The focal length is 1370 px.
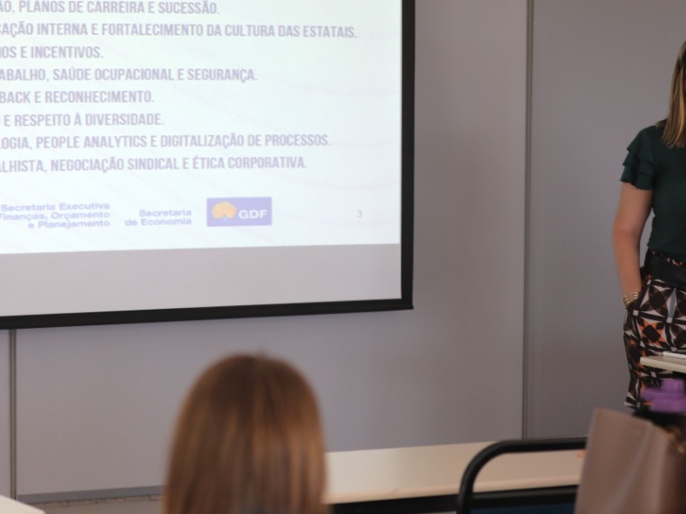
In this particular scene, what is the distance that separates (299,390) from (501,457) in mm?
1962

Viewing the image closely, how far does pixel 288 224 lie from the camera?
509 cm

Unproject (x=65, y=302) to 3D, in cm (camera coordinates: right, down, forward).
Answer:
(-98, 16, 480)

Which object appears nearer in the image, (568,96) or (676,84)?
(676,84)

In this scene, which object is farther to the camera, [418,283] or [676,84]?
[418,283]

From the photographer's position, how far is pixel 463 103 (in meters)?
5.46

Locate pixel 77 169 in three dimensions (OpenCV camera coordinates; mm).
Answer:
(-932, -310, 4789)

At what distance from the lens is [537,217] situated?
5.59m

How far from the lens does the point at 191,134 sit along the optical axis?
16.2 ft

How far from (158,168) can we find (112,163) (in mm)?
169

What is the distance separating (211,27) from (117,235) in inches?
32.6

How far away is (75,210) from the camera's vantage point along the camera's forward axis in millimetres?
4790

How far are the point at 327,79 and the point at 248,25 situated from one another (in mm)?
358

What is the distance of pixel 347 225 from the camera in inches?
204

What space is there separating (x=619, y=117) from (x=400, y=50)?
41.0 inches

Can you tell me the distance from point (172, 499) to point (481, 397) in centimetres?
404

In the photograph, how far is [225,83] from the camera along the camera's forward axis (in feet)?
16.3

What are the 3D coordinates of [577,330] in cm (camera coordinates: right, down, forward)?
(96, 30, 567)

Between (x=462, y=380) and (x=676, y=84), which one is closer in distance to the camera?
(x=676, y=84)

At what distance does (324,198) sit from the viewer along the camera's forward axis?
5.13 metres

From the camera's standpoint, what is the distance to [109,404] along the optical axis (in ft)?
16.3
